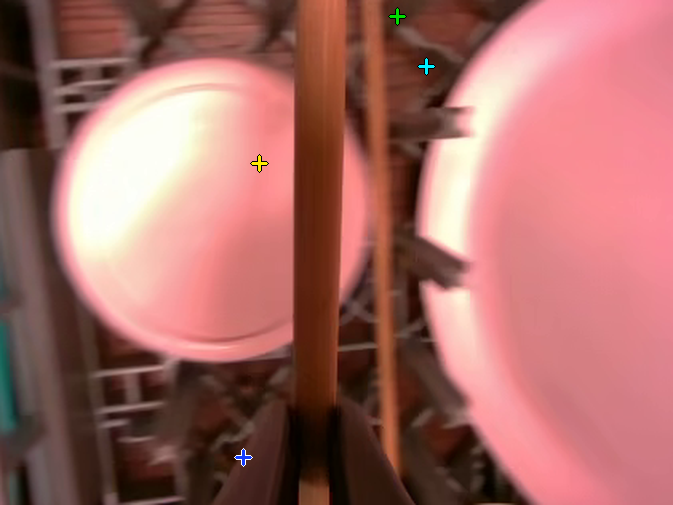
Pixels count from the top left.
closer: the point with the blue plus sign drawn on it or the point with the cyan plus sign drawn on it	the point with the blue plus sign drawn on it
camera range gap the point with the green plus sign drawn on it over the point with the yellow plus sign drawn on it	63mm
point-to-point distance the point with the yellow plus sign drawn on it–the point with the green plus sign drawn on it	110mm
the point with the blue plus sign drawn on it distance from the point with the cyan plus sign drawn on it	223mm
